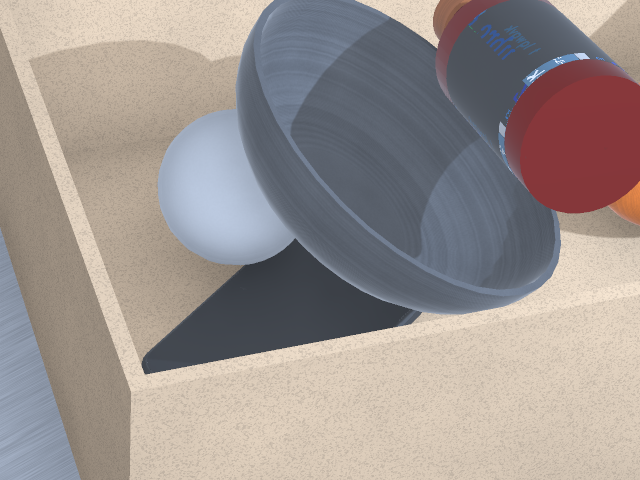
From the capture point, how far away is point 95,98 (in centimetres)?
84.0

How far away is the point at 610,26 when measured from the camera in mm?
914

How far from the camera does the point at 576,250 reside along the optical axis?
833 mm

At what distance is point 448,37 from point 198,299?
0.489 ft

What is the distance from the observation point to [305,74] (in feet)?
2.566

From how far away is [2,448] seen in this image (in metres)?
0.728

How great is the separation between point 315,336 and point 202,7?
15.8 cm

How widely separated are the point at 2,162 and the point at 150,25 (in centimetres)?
9.4

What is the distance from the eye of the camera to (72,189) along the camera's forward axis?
2.164ft

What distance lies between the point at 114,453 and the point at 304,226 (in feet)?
0.369

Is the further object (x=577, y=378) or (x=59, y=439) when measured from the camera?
(x=59, y=439)

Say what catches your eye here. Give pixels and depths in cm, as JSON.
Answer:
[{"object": "bowl", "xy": [384, 163], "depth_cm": 79.9}]

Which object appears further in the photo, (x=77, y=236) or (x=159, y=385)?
(x=77, y=236)

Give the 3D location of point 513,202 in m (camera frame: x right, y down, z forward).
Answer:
(0.080, -0.015, 0.790)

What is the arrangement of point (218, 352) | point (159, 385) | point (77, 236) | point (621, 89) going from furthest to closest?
point (218, 352) → point (621, 89) → point (77, 236) → point (159, 385)

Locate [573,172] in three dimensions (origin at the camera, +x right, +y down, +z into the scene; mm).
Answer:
(95, -25, 713)

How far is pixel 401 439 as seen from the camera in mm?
653

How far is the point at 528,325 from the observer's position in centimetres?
63.4
